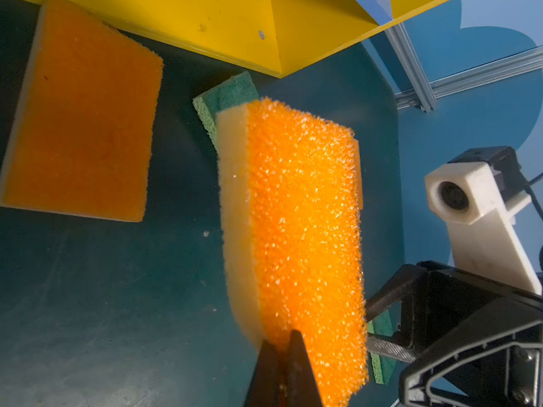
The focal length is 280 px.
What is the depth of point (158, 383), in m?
0.201
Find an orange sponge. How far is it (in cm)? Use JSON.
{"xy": [76, 161], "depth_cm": 15.9}
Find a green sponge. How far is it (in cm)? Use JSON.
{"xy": [234, 92], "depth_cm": 26.1}
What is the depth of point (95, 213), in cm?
16.3
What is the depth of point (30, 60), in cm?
15.5
